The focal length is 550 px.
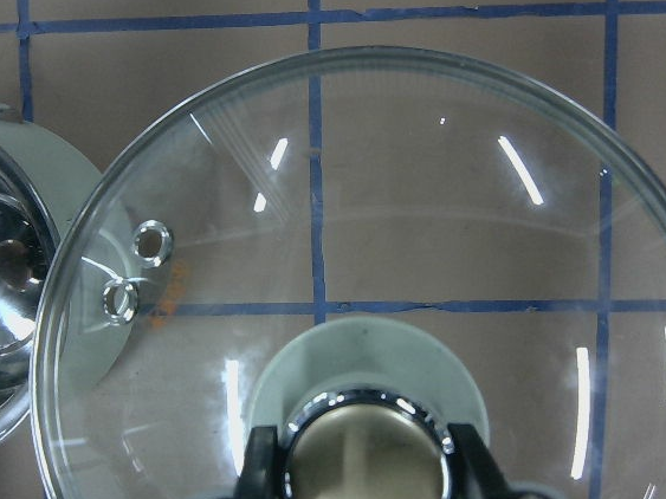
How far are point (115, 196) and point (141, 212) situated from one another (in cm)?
1.5

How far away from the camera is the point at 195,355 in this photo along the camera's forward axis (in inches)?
16.24

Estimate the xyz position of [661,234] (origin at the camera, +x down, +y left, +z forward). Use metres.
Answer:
(-0.005, -0.112, 0.189)

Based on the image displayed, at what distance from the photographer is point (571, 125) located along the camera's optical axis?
0.190 meters

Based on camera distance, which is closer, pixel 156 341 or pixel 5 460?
pixel 156 341

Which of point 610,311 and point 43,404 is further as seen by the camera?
point 610,311

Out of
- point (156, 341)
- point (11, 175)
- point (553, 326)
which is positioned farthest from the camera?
point (553, 326)

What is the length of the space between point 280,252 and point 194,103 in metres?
0.258

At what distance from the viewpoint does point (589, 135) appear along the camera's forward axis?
18.9 cm

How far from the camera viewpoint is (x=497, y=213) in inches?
17.25

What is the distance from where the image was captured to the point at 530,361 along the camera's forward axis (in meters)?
0.460

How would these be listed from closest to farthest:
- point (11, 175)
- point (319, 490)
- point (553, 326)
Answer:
point (319, 490)
point (11, 175)
point (553, 326)

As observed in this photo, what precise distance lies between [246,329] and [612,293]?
0.974 ft

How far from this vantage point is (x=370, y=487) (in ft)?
0.439

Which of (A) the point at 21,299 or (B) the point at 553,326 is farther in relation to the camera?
(B) the point at 553,326

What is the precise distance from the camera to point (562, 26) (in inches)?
17.26

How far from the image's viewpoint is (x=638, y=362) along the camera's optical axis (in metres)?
0.446

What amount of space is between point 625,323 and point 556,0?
26.3 cm

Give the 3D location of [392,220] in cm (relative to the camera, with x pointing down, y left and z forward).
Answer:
(-2.4, -4.9, 45.5)

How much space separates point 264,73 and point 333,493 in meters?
0.141

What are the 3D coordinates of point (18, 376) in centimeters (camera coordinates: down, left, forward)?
(9.8, 24.3, 41.8)

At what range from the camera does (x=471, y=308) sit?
458 millimetres

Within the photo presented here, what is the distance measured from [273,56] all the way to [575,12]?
24.0 centimetres
